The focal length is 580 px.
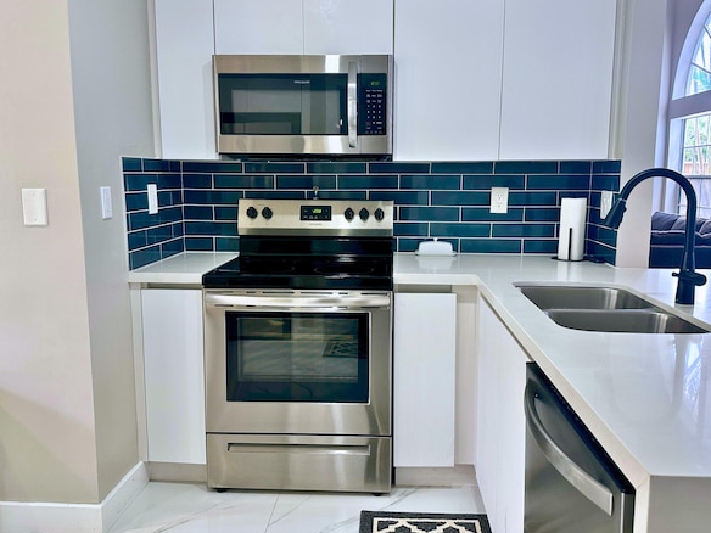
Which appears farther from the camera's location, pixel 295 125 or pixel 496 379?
pixel 295 125

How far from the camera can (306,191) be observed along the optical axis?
271 cm

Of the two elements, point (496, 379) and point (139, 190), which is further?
point (139, 190)

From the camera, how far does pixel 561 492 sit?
110 centimetres

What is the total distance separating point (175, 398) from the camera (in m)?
2.34

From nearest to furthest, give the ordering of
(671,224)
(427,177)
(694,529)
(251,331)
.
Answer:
1. (694,529)
2. (251,331)
3. (427,177)
4. (671,224)

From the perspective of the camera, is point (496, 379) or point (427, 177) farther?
point (427, 177)

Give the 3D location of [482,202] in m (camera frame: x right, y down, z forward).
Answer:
(0.59, -0.30, 2.68)

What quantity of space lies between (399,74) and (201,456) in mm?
1720

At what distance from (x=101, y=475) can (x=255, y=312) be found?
0.78 meters

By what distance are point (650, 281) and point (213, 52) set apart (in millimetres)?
1863

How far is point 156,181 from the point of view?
252 centimetres

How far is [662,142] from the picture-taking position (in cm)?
779

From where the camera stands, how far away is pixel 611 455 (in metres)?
0.85

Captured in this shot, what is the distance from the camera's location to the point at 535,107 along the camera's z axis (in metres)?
2.30

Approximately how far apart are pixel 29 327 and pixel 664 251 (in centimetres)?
339

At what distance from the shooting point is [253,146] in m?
2.33

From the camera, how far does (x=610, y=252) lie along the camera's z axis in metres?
2.35

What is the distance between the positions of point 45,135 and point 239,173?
0.94m

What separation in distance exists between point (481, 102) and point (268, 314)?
1.19 m

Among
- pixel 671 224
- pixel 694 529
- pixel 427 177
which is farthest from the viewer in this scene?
pixel 671 224

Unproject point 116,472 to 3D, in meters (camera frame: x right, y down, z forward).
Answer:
(-0.89, 0.77, 2.20)

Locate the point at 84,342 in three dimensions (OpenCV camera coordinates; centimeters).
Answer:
(-92, 26, 201)
